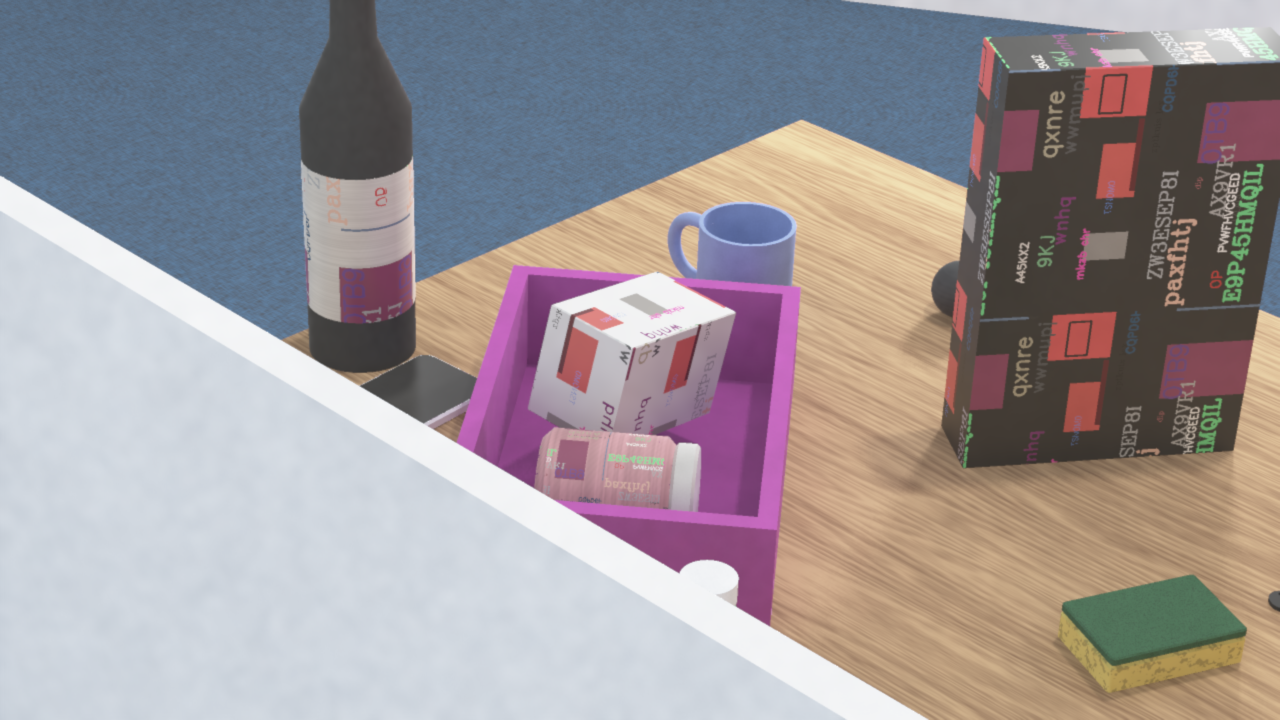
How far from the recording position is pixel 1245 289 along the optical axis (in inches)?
62.14

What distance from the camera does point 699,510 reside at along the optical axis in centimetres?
155.6

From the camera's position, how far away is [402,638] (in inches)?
39.39

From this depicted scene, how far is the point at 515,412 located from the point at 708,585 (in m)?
0.455

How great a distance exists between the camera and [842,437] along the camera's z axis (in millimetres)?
1644

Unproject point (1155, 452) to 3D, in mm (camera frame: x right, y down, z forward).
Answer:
(348, 62, 1633)

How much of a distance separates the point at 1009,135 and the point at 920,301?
33.6 centimetres

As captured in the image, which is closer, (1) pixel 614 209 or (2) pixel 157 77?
(1) pixel 614 209

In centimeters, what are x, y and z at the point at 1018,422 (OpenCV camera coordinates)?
(25.0, 4.1, 160.2)

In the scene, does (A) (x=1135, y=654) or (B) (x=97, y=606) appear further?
(A) (x=1135, y=654)

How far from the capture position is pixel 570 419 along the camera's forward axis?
1540 mm

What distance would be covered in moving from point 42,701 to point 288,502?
323 mm

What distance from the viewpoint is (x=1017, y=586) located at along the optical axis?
1.499 meters

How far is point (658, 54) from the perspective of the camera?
4.319 meters

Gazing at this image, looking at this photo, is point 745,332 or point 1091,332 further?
point 745,332

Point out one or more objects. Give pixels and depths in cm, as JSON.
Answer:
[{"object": "box", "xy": [1113, 244], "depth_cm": 154.4}]

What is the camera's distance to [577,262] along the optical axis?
185.1 centimetres

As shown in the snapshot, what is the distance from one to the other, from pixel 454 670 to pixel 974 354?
2.208 ft
